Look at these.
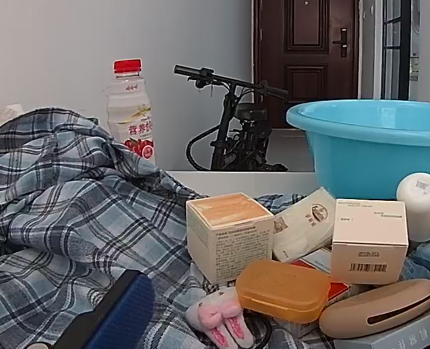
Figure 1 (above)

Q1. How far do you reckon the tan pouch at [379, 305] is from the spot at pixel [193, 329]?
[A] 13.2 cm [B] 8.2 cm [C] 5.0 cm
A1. [A]

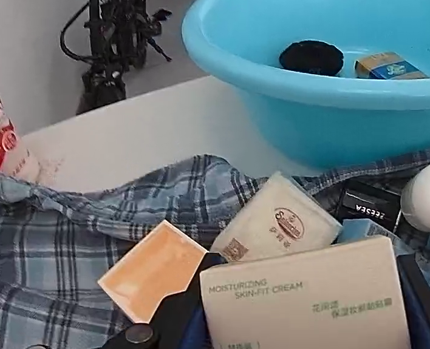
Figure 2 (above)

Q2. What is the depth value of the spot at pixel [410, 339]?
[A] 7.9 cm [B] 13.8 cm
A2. [A]

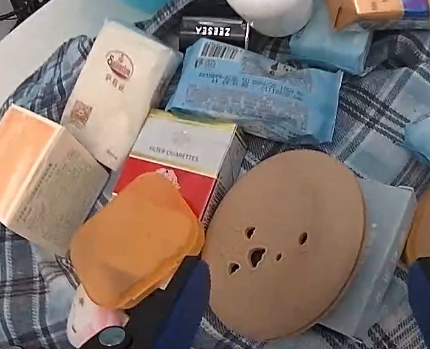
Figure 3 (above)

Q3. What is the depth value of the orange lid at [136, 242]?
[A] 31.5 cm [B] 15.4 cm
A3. [B]

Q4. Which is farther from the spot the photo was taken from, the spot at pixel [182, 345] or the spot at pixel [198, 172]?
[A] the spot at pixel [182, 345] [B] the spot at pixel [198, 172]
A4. [B]

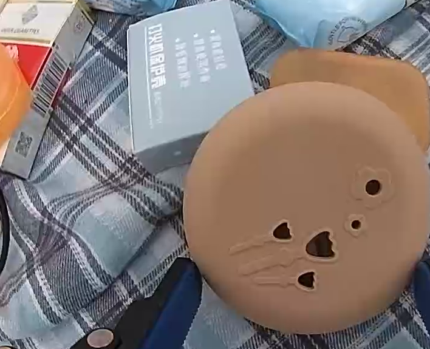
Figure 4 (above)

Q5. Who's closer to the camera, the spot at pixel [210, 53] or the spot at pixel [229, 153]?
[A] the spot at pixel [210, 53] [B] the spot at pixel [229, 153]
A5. [B]

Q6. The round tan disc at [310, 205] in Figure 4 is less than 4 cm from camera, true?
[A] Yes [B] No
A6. [B]

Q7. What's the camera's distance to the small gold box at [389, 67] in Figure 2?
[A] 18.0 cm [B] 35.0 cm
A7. [B]

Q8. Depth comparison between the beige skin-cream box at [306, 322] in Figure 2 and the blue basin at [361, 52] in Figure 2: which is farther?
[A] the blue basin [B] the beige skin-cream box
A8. [A]

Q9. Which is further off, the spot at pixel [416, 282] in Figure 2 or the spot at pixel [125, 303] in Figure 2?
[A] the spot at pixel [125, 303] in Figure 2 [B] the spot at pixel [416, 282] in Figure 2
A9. [A]

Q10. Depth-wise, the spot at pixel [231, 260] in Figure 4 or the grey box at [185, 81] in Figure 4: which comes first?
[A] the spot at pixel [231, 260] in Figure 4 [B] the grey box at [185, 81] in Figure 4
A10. [A]

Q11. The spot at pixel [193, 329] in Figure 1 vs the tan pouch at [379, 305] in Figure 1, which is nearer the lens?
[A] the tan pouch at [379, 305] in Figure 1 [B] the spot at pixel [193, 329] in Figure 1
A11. [A]

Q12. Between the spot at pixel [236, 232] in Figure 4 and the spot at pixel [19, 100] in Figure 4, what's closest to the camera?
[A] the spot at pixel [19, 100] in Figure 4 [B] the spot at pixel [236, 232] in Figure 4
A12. [B]

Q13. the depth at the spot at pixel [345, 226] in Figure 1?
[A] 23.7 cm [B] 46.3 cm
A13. [A]

